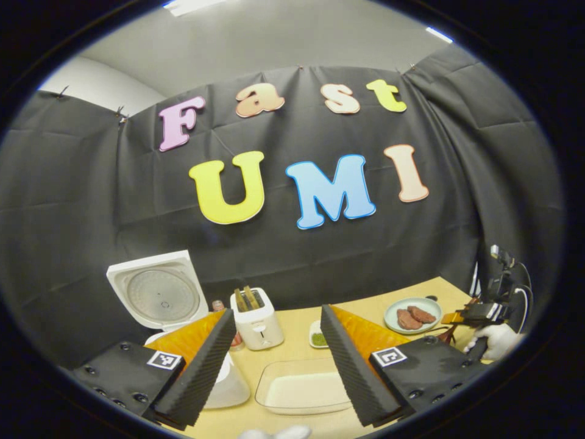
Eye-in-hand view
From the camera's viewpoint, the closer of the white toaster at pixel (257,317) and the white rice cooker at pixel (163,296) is the white rice cooker.
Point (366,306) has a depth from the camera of 715 mm.
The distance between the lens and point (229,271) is 858 mm.
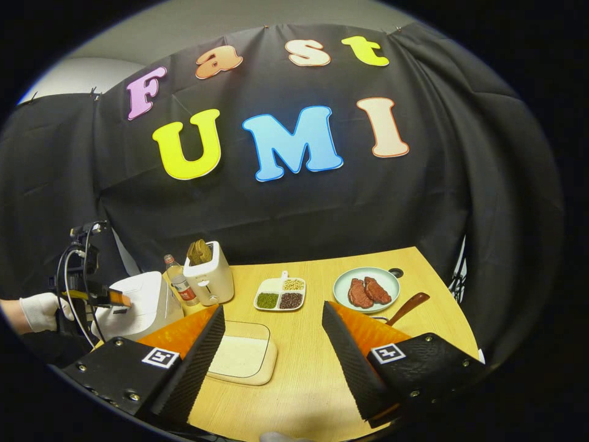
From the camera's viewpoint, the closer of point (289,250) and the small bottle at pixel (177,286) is the small bottle at pixel (177,286).
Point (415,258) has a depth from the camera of 610 mm.
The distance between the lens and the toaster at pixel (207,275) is 501 mm.
